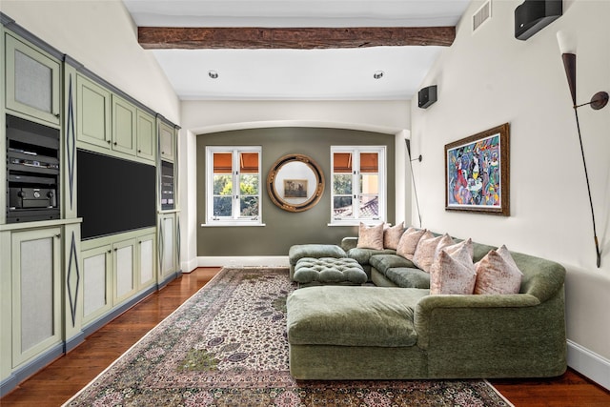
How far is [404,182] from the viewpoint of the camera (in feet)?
16.9

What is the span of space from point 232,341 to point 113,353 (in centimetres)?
91

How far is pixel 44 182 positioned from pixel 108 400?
158cm

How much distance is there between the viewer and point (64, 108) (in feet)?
7.98

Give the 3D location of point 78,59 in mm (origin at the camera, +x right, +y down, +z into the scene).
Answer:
(-1947, -1238, 2646)

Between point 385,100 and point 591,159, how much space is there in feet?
11.2

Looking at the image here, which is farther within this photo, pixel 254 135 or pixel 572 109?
pixel 254 135

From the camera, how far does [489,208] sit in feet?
9.90

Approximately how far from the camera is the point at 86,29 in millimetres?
2762

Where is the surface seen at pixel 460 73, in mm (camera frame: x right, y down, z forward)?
(1784, -1484, 3523)

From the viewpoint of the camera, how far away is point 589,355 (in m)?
2.05

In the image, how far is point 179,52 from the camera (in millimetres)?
4074

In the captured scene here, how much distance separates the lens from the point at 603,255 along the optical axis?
1964mm

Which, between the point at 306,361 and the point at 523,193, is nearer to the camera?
the point at 306,361

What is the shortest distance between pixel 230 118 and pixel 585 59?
4.37 meters

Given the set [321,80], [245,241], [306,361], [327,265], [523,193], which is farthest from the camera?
[245,241]

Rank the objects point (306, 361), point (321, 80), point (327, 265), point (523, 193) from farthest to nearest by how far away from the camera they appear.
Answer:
point (321, 80) → point (327, 265) → point (523, 193) → point (306, 361)

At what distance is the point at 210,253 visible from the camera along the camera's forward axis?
18.0 feet

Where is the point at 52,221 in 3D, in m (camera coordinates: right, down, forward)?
(-1.88, 0.13, 2.29)

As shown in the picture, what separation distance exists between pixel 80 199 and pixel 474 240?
12.6ft

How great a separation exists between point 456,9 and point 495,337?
341cm

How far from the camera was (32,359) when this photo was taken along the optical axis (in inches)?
83.8
